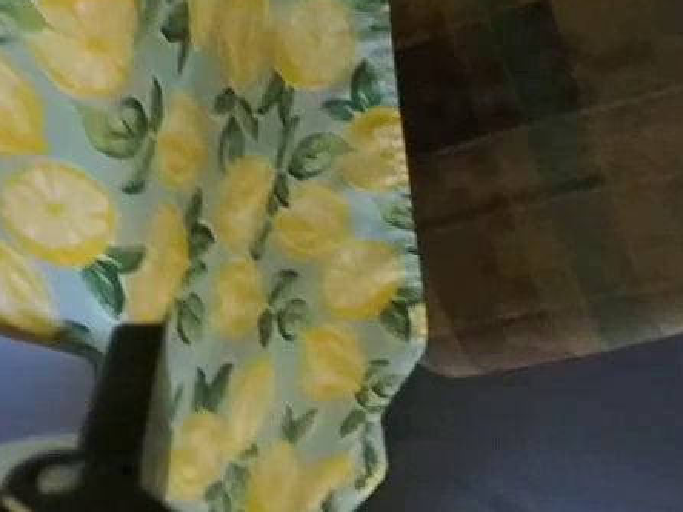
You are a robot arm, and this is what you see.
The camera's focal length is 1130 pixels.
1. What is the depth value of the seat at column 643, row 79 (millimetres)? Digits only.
858
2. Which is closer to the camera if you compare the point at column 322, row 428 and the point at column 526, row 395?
point at column 322, row 428
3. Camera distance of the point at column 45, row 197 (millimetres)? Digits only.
671
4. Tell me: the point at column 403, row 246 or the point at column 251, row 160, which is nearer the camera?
point at column 251, row 160
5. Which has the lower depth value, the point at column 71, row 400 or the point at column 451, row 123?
point at column 71, row 400
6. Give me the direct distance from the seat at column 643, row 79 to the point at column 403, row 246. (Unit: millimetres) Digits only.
243
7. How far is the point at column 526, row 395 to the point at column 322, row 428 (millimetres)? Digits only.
705
